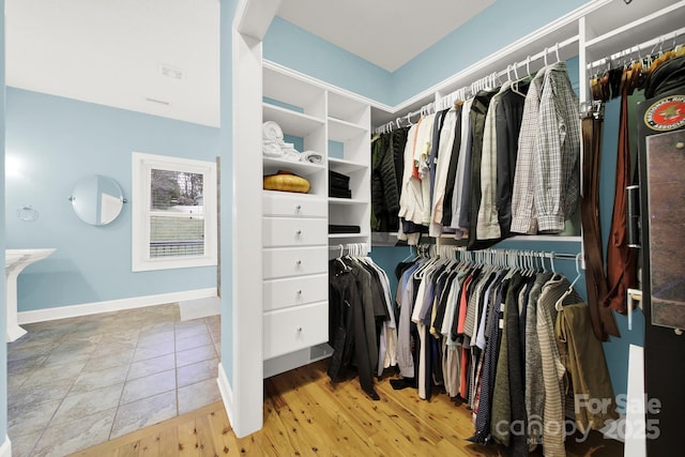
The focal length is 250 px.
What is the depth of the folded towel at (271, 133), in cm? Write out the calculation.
Endpoints: (273, 121), (273, 142)
Physical size ≈ 14.1 cm
Size in pixels = 142 − 121 = 21 px
Depth = focal length × physical size / size in pixels = 250 × 14.1 / 21 = 167.9 cm
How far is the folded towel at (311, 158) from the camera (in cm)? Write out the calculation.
Endpoints: (300, 155), (323, 158)
Physical size ≈ 16.8 cm
Size in pixels = √((323 − 300)² + (158 − 155)²) = 23 px
Depth = focal length × physical size / size in pixels = 250 × 16.8 / 23 = 182.6 cm
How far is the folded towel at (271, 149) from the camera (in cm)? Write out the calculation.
Endpoints: (262, 149), (282, 149)
Physical size ≈ 12.9 cm
Size in pixels = 282 − 262 = 20 px
Depth = focal length × physical size / size in pixels = 250 × 12.9 / 20 = 161.2 cm
